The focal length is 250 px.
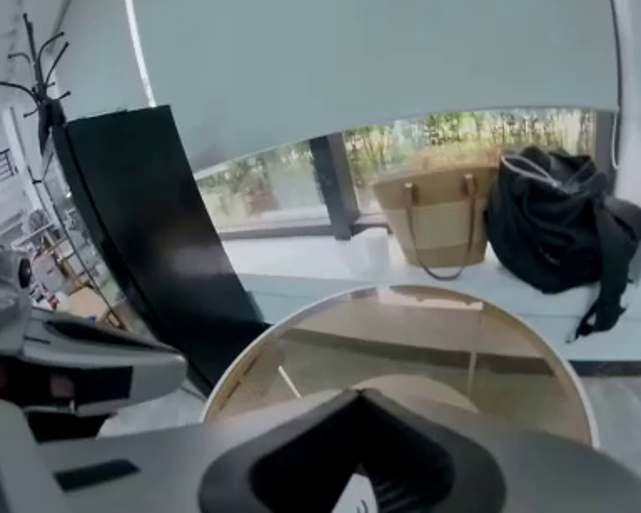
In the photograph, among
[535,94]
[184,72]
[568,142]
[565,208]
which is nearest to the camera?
[565,208]

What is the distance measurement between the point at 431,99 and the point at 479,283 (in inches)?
19.47

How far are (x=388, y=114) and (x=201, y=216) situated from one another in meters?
0.690

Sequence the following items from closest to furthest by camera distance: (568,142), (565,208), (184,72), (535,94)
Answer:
1. (565,208)
2. (535,94)
3. (568,142)
4. (184,72)

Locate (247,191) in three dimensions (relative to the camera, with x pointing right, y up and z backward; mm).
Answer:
(-454, 400, -1543)

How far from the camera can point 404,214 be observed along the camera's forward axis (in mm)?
613

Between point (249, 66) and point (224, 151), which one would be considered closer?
point (249, 66)

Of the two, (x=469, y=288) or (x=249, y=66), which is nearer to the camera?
(x=469, y=288)

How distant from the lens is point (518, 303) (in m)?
0.515

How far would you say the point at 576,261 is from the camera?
35.7 cm

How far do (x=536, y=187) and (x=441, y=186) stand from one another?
0.222m

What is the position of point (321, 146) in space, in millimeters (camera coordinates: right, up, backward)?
(-4, 369, -812)

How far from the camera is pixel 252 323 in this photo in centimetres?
108.7

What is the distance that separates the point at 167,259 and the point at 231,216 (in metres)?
0.980

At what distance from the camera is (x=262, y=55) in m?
0.691

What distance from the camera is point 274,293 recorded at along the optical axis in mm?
948

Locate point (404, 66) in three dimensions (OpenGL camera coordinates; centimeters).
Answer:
(20.0, 49.5, -53.6)

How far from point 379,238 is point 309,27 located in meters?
0.650

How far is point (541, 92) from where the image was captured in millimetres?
402

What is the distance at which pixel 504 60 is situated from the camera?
0.412m

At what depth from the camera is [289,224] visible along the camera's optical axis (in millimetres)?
1157

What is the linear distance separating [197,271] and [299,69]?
729mm
